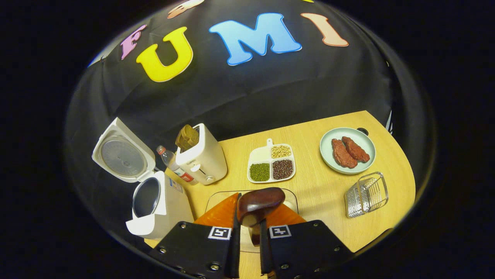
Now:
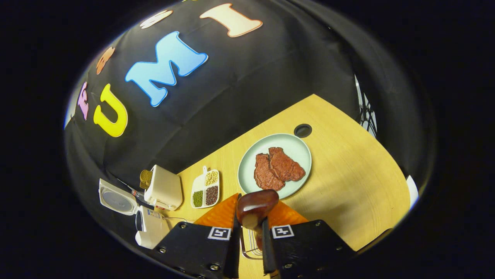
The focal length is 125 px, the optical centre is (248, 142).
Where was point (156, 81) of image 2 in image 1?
[245, 44]
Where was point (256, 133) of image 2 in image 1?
[324, 124]
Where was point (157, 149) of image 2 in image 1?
[205, 108]
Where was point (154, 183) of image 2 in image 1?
[205, 143]
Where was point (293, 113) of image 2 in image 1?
[353, 118]
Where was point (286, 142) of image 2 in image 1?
[355, 136]
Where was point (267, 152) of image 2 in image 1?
[340, 138]
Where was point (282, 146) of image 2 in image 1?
[352, 138]
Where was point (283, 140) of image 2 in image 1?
[352, 134]
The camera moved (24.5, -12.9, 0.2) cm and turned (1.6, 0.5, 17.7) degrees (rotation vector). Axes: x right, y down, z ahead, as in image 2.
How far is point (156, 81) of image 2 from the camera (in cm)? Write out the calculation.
In image 1: (245, 44)
Lens distortion: too large to triangulate
Estimated depth ≈ 36.0 cm
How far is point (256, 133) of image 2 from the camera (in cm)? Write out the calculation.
In image 1: (324, 124)
Lens distortion: too large to triangulate
Estimated depth ≈ 45.3 cm
